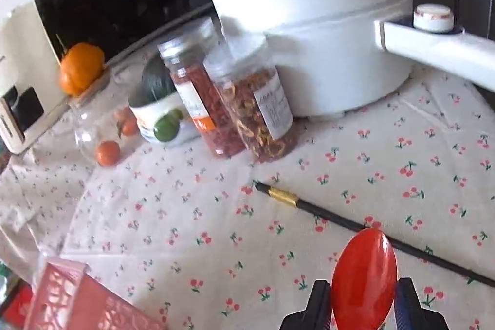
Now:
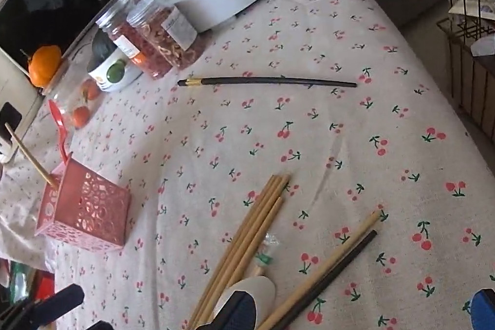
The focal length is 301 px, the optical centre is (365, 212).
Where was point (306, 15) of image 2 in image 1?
[449, 151]
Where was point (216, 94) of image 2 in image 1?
[321, 236]
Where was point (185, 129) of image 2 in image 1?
[266, 273]
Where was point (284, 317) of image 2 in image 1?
out of view
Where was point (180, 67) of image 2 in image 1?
[258, 157]
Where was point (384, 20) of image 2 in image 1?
out of view
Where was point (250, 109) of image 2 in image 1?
hidden
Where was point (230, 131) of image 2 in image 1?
hidden
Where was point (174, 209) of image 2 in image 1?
out of view
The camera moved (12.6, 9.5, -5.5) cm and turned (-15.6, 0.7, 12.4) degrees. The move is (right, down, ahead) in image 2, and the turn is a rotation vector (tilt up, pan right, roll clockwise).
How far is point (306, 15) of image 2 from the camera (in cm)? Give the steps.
Match in image 1: (449, 151)
Lens distortion: too large to triangulate
Depth ≈ 30.3 cm
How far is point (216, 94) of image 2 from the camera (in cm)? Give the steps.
Match in image 1: (321, 236)
Lens distortion: too large to triangulate
Depth ≈ 28.8 cm
